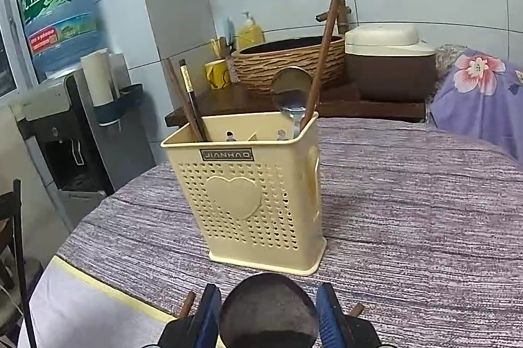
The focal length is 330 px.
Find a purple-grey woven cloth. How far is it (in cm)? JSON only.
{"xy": [454, 239], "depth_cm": 32.8}
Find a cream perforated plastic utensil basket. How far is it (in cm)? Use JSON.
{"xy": [263, 207], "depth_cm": 30.2}
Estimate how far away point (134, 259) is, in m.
0.41
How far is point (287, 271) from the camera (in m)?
0.34
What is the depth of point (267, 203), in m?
0.30
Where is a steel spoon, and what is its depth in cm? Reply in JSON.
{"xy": [268, 319], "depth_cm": 10.8}
